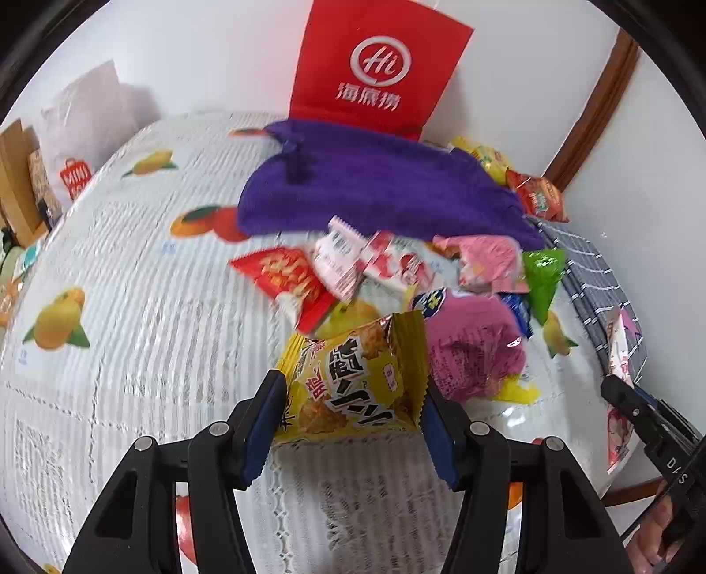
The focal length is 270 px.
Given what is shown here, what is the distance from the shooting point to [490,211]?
0.35 m

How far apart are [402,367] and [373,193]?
25.8 centimetres

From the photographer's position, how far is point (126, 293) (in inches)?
6.12

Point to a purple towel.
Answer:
(375, 190)

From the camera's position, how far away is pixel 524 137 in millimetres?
476

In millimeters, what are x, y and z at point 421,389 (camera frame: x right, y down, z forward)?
(23, 26, 83)

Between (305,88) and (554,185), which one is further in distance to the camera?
(554,185)

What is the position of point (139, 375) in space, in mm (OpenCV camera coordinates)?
(-132, 43, 129)

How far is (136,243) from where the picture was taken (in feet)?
0.59

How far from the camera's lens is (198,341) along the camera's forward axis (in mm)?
155

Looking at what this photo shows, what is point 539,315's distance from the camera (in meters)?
0.24

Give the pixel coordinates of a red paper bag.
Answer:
[375,71]

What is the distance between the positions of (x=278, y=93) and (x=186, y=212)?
0.35m

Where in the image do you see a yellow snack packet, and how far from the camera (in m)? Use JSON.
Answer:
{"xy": [353, 384], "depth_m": 0.088}

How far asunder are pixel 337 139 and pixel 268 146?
99 millimetres

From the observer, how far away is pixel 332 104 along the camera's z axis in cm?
32.8

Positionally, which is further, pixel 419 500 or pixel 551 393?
pixel 551 393

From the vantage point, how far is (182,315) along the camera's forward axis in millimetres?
162

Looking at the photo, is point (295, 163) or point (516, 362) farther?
point (295, 163)

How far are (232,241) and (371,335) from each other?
0.566ft

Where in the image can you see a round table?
(110,353)
